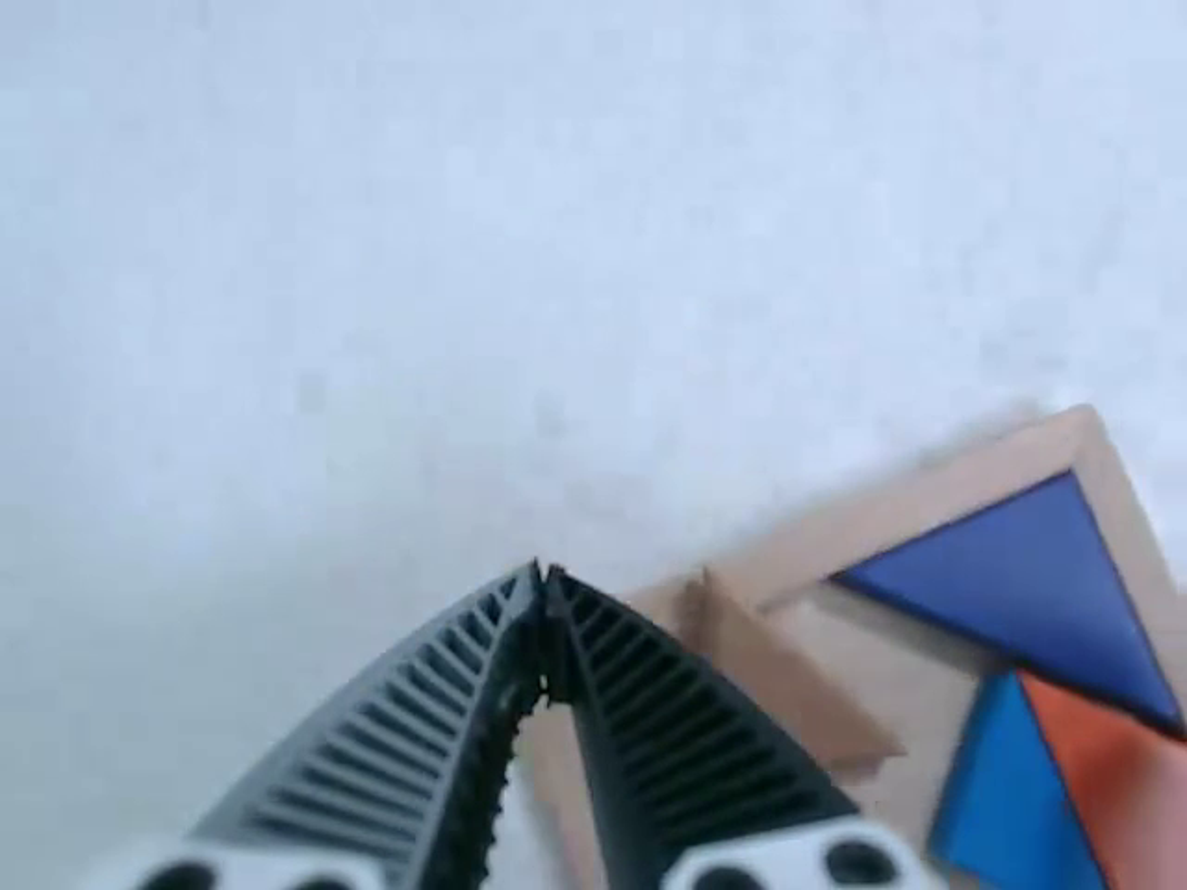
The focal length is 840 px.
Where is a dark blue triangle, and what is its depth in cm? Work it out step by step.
Position in the image: (1021, 575)
Edge pixels: (1008, 654), (1082, 494)
Apparent size = √((1082 - 1008)² + (654 - 494)²) = 176 px
True size ≈ 3.2 cm
Depth = focal length · true size / apparent size = 840 · 3.2 / 176 = 15.3 cm
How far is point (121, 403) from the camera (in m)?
0.157
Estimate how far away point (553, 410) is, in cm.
16.0
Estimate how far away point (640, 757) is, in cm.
8.5
